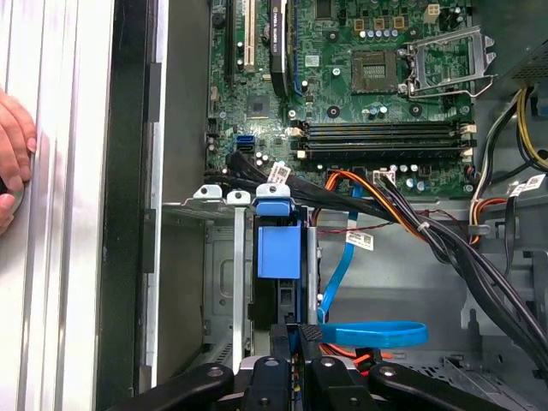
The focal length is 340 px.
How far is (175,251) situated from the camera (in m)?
0.252

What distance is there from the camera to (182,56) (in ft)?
0.814

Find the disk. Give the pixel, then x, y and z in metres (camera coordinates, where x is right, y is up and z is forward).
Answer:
[279,253], at (0.004, -0.022, 0.174)

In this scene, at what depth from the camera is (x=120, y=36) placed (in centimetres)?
17.4

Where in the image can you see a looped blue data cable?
[377, 332]

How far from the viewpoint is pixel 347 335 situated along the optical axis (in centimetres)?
16.2

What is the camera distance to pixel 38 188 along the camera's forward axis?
0.366m

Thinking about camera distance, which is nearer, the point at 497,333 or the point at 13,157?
the point at 497,333

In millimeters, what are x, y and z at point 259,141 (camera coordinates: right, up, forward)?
(-12, 65, 324)

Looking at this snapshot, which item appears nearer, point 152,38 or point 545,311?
point 152,38

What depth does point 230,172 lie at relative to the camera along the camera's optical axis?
0.301 metres

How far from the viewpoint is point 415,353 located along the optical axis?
12.36 inches

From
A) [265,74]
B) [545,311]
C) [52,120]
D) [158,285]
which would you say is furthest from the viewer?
[52,120]

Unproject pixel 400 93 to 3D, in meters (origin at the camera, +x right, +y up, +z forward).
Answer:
(0.120, 0.110, 0.317)

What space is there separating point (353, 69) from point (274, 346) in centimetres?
27.8

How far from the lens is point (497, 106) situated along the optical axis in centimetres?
31.7

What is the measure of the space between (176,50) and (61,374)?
0.338m

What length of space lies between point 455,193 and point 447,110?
78 mm

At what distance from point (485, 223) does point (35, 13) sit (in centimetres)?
51.8
